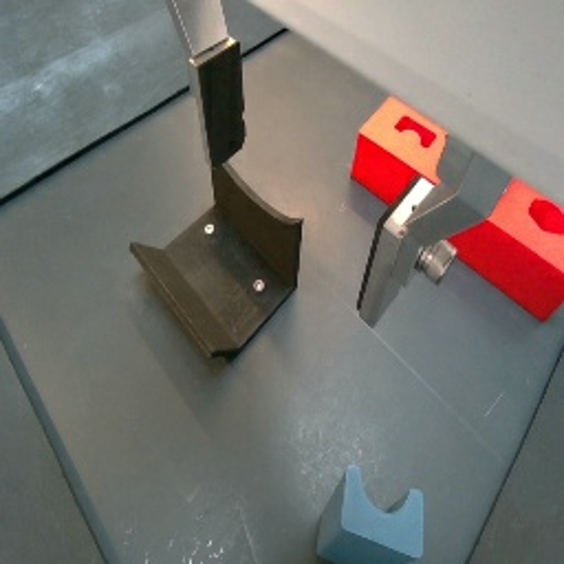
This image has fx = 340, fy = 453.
Input: Which is the closer of the two, point (71, 56) or point (311, 521)? Reply in plain English.
Output: Point (311, 521) is nearer the lens.
Input: Could you check which is nearer to the camera, point (14, 496) or point (465, 415)? Reply in plain English.
Output: Point (14, 496), it seems.
Input: Estimate the real-world distance between point (465, 415) and point (388, 470). I need it in centimetres. Reply in plain English.
Output: Looks like 8cm.
Input: please estimate depth for point (388, 470)
I need it in centimetres. Reply in plain English.
Output: 27cm, roughly.
Input: At what distance from the camera does point (203, 67) appear, in centimetres? Reply in plain English.
Output: Roughly 13cm.
Input: What's the camera's distance to point (364, 404), in centimetres? Reply in plain English.
Output: I'd estimate 29cm.
Input: How long would a straight line from point (364, 404) to point (71, 56) be, in centimetres? Reply in plain English.
Output: I get 45cm.
